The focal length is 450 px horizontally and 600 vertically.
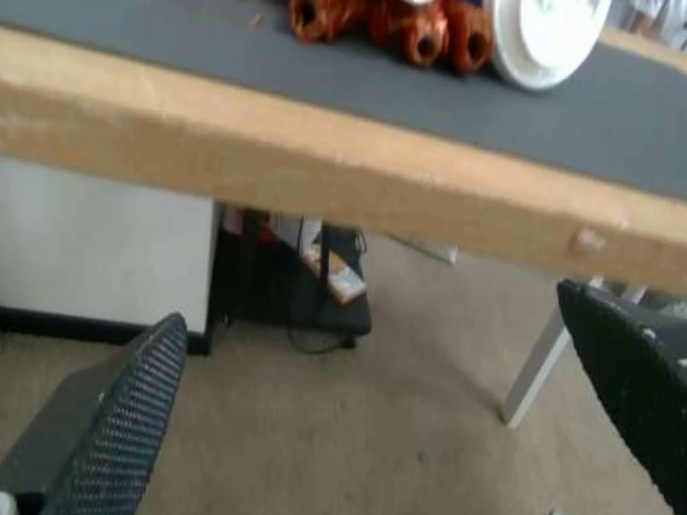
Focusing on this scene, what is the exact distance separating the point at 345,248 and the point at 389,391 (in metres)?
0.37

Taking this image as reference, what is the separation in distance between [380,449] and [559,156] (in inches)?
34.74

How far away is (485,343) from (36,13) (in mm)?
1368

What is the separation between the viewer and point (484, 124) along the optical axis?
22.1 centimetres

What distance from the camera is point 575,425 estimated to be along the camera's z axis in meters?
1.25

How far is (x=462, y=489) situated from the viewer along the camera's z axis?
100.8 cm

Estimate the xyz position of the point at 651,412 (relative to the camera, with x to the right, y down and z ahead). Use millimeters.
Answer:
(59, 22, 85)

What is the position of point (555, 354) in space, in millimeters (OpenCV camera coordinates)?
(501, 174, 1056)

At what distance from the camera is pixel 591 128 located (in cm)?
26.7

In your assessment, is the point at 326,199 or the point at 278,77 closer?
the point at 326,199

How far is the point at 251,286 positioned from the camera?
1.15 m

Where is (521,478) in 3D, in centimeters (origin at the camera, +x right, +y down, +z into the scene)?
(43.2, 40.3, 107.5)

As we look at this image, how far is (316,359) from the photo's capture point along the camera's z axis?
1145 mm

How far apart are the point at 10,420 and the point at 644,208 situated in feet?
3.37

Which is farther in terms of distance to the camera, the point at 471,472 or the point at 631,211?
the point at 471,472

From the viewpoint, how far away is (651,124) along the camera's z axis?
318 mm

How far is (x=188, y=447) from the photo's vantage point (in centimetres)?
89.1

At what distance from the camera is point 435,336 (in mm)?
1342

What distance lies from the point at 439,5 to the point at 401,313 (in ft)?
3.74

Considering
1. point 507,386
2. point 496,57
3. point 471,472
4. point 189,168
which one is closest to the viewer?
point 189,168

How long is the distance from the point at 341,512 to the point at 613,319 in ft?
2.89

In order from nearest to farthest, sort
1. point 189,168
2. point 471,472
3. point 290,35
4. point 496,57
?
1. point 189,168
2. point 290,35
3. point 496,57
4. point 471,472
